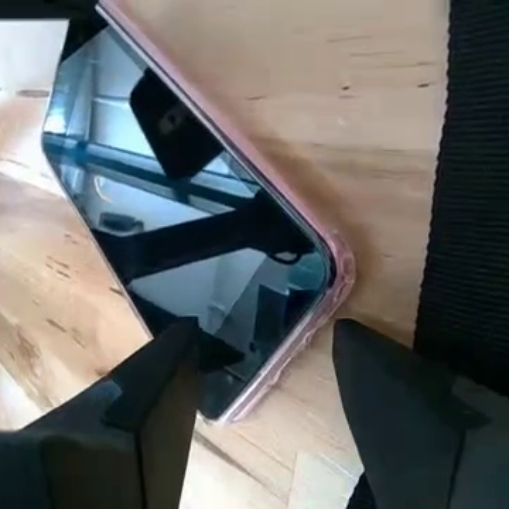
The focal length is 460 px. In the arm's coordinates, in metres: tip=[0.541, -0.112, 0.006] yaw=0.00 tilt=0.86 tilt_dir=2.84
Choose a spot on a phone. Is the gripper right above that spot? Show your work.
Phone: pixel (222, 253)
Where the gripper would land: (295, 331)
Offset right in the picture: about -0.027 m
Offset up in the picture: about 0.018 m
Picture right, in the arm's axes = (cos(yaw), sin(yaw)) = (cos(0.00), sin(0.00)) = (1.000, 0.000)
Picture up, in the arm's axes = (-sin(yaw), cos(yaw)) = (0.000, 1.000)
Move = offset right * picture right + offset up * picture up = -0.027 * (1.000, 0.000) + 0.018 * (0.000, 1.000) = (-0.027, 0.018) m
New position = tip + move = (0.541, -0.112) + (-0.027, 0.018) = (0.514, -0.094) m
Distance to move = sqrt((-0.027)^2 + 0.018^2) = 0.032 m
Lined up (within 0.02 m)? 0.032 >= 0.02, so no
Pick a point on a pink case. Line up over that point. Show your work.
Pink case: pixel (229, 135)
Where the gripper would land: (295, 331)
Offset right in the picture: about -0.026 m
Offset up in the picture: about 0.051 m
Picture right, in the arm's axes = (cos(yaw), sin(yaw)) = (cos(0.00), sin(0.00)) = (1.000, 0.000)
Picture up, in the arm's axes = (-sin(yaw), cos(yaw)) = (0.000, 1.000)
Move = offset right * picture right + offset up * picture up = -0.026 * (1.000, 0.000) + 0.051 * (0.000, 1.000) = (-0.026, 0.051) m
New position = tip + move = (0.541, -0.112) + (-0.026, 0.051) = (0.515, -0.061) m
Distance to move = sqrt((-0.026)^2 + 0.051^2) = 0.057 m
Lined up already (within 0.02 m)? 0.057 >= 0.02, so no
